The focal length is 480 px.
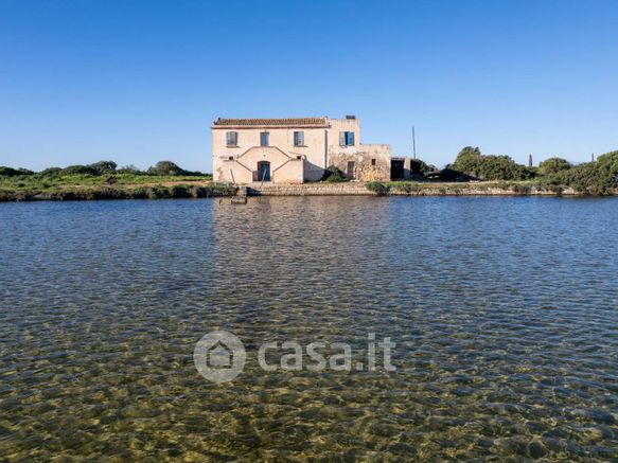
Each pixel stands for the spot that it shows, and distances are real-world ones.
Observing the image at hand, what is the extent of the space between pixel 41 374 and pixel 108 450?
352 centimetres

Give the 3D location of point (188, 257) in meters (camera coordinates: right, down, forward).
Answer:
(-5.74, 1.26, 22.77)

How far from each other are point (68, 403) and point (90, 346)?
8.96ft

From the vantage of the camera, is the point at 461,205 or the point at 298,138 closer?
the point at 461,205

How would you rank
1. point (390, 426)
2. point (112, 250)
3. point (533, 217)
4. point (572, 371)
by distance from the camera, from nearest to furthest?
point (390, 426) → point (572, 371) → point (112, 250) → point (533, 217)

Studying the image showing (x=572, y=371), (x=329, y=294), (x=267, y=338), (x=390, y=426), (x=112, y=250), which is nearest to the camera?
(x=390, y=426)

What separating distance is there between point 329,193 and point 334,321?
5300 cm

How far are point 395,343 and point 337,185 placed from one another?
183ft

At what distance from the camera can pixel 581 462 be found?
23.1ft

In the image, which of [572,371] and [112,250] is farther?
[112,250]

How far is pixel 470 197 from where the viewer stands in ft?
216

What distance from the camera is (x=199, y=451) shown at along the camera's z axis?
732cm

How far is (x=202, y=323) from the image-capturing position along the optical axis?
12993 mm

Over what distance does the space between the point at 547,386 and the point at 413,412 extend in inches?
115

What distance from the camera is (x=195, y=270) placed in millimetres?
19764

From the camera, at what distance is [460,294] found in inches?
629

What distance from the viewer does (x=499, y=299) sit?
603 inches

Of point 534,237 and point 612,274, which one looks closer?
point 612,274

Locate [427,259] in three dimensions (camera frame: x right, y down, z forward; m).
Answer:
(5.41, 1.26, 22.20)

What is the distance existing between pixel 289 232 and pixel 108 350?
2027 cm

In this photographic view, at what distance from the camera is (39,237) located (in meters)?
29.3

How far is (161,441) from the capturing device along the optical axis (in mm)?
7596

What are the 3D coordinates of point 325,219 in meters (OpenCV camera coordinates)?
(1.34, -0.93, 38.43)
